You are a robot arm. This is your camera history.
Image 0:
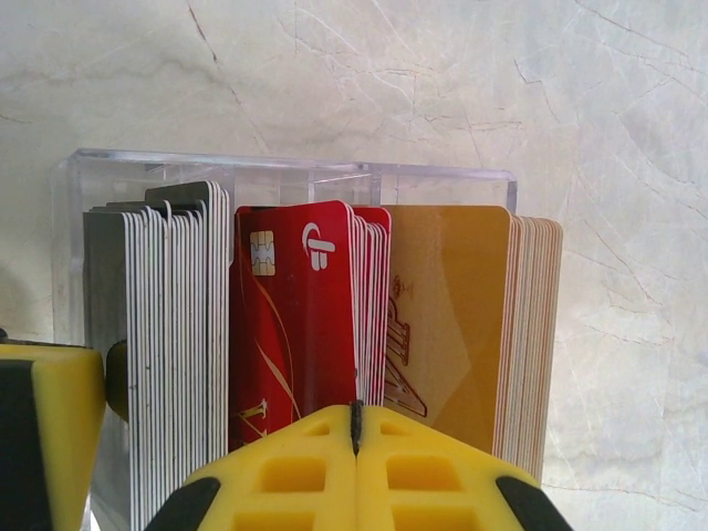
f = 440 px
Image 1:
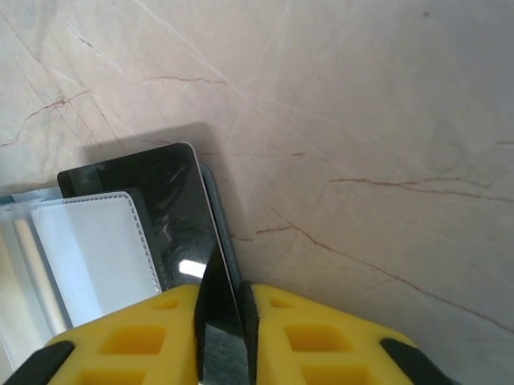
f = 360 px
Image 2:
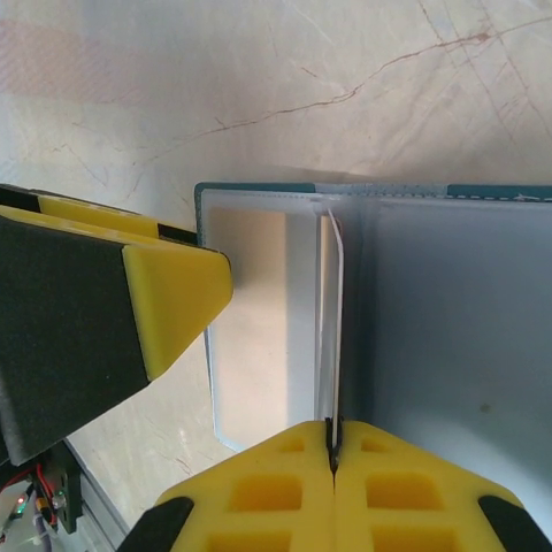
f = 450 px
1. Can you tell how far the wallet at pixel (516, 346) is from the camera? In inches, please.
3.7
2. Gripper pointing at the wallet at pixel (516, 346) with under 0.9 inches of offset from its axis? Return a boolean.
False
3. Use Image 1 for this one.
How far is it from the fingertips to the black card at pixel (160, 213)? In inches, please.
1.1
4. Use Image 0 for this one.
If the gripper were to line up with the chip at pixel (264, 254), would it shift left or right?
left
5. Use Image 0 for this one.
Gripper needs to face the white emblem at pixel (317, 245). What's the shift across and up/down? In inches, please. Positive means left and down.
[0.3, -1.3]
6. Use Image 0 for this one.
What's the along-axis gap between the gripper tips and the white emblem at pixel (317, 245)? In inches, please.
0.8
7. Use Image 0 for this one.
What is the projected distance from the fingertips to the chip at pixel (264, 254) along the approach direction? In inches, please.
1.1
